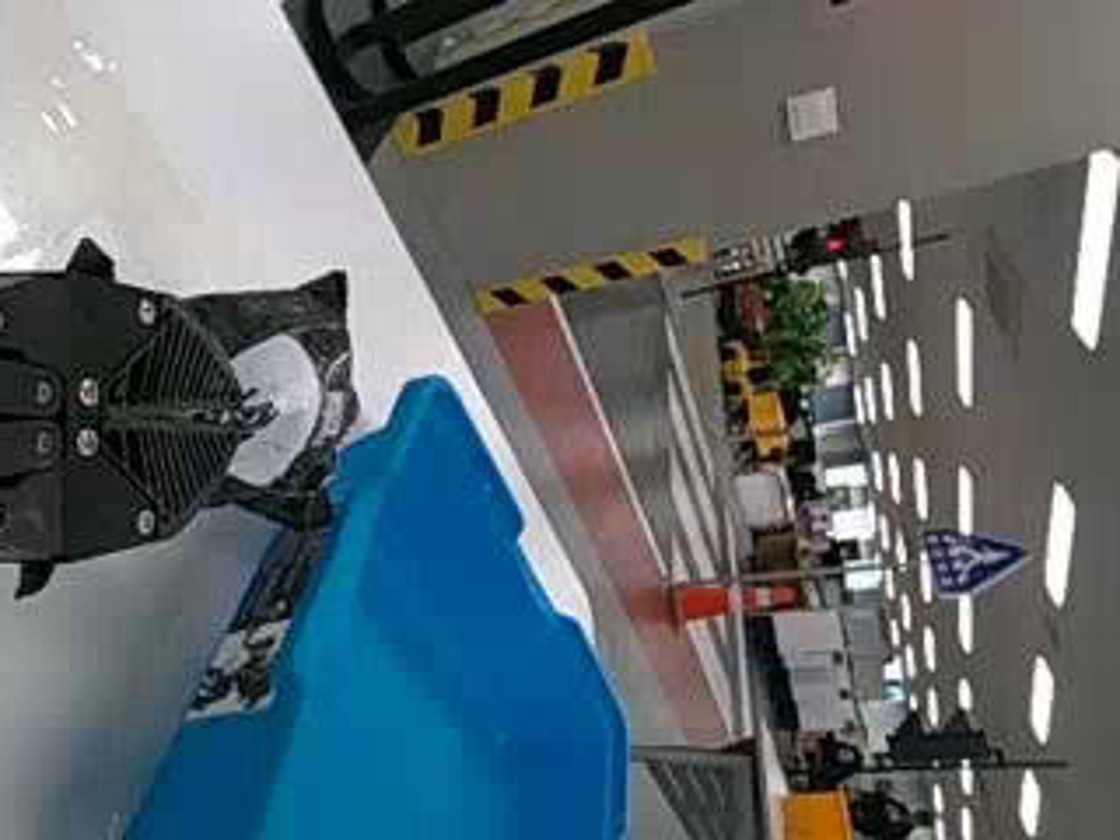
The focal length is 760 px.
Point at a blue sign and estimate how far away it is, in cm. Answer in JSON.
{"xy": [971, 561], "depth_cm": 429.9}
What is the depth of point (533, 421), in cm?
305.4
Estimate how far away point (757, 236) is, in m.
2.296
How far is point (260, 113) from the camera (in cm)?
37.9
